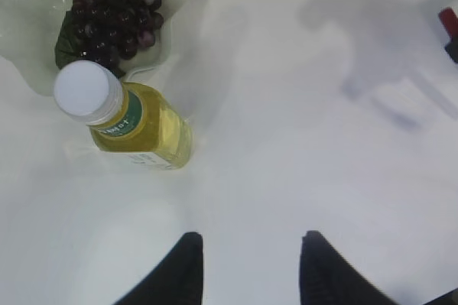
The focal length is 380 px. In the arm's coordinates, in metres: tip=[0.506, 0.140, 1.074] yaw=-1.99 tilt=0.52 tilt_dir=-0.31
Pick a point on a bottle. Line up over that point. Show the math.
Bottle: at (141, 126)
Spot straight below the gripper: (265, 226)
Gap right in the picture ≈ -0.099 m
Gap up in the picture ≈ 0.084 m
Picture right, in the arm's axes = (cos(yaw), sin(yaw)) = (cos(-1.99), sin(-1.99)) = (-0.407, -0.913)
Picture up, in the arm's axes = (-sin(yaw), cos(yaw)) = (0.913, -0.407)
Move = gap right × picture right + gap up × picture up = -0.099 × (-0.407, -0.913) + 0.084 × (0.913, -0.407) = (0.117, 0.056) m
Target = tip + move = (0.506, 0.140) + (0.117, 0.056) = (0.623, 0.196) m
Distance to move = √(0.117² + 0.056²) = 0.130 m
Already lined up (within 0.02 m)? 0.130 ≥ 0.02, so no
